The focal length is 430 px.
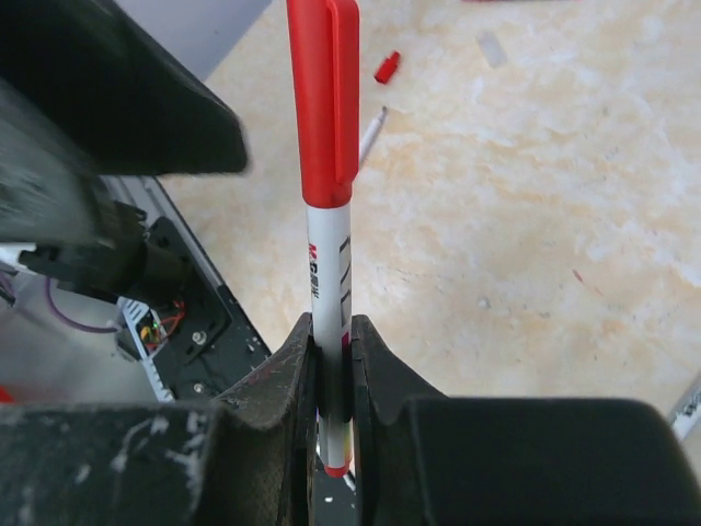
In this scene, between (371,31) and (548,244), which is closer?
(548,244)

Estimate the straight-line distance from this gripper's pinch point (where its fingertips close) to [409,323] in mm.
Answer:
207

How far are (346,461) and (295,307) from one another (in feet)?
0.920

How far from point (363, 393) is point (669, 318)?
0.266 m

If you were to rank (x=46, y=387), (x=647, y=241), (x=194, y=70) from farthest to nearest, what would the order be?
(x=194, y=70) > (x=46, y=387) > (x=647, y=241)

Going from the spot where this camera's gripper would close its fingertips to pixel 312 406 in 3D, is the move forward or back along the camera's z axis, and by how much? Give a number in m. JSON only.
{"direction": "back", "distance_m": 0.046}

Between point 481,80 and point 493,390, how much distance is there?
273 millimetres

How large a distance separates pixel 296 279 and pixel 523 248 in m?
0.206

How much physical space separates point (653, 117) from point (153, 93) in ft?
1.147

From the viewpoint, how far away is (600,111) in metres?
0.330

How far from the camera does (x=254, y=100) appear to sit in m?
0.538

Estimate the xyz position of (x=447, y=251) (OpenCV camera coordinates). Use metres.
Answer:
(0.080, -0.012, 0.353)

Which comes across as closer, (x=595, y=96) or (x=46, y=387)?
(x=595, y=96)

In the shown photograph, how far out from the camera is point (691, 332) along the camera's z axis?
0.853 feet

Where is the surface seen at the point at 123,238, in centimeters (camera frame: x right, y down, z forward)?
(-20.6, -2.6, 38.8)

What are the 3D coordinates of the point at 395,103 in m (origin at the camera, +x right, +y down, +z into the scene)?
(0.046, -0.163, 0.429)

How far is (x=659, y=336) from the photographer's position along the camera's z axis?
0.267m

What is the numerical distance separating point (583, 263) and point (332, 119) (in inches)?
10.98

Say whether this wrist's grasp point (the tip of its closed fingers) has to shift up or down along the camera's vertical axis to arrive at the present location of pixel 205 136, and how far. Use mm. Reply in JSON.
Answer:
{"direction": "up", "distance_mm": 50}

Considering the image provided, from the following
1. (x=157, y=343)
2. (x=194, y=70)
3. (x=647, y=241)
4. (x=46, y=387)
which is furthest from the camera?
(x=194, y=70)

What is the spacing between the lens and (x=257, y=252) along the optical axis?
0.451 m

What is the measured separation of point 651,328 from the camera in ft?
0.887

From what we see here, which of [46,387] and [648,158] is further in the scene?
[46,387]

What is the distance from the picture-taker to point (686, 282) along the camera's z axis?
27.0 centimetres

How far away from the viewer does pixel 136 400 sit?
1.496 feet

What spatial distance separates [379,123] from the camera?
1.404 ft

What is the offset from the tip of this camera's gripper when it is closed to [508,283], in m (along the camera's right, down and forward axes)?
(0.123, -0.008, 0.172)
